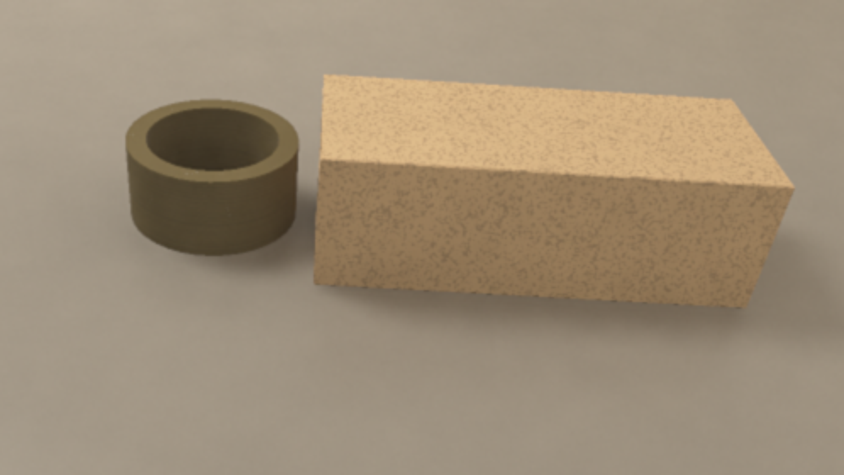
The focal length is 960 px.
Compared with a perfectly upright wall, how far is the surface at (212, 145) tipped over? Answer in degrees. approx. 0 degrees
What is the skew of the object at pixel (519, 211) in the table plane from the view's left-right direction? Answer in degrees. approx. 4 degrees
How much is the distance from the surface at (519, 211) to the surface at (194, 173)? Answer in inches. approx. 6.8in
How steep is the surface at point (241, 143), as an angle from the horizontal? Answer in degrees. approx. 90 degrees
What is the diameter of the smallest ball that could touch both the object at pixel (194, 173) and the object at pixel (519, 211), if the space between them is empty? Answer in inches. approx. 0.5in
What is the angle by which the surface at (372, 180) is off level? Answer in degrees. approx. 90 degrees
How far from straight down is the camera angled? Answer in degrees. approx. 57 degrees
